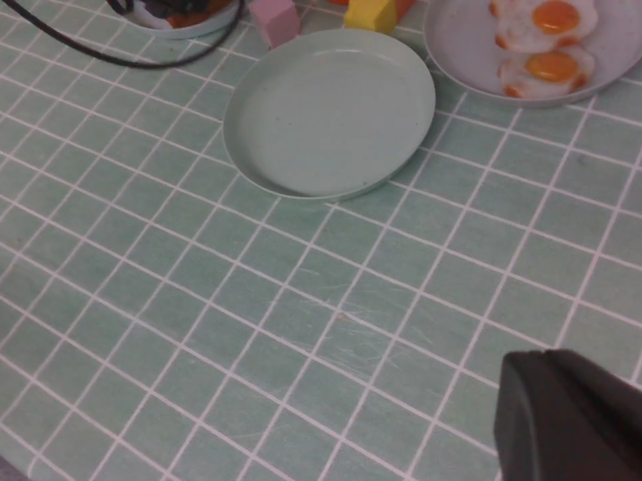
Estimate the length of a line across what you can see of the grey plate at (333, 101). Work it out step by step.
Real size ≈ 18.5 cm
Edges: (225, 115), (433, 115)
Apparent size = 433 - 225 = 208 px
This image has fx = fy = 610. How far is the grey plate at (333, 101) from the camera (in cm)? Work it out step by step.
Depth = focal length * real size / apparent size = 610 * 18.5 / 208 = 54.3 cm
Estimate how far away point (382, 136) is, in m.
0.52
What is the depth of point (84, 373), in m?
0.48
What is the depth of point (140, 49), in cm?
65.4
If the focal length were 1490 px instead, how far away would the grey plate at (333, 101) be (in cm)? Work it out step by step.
Depth = focal length * real size / apparent size = 1490 * 18.5 / 208 = 132.5 cm
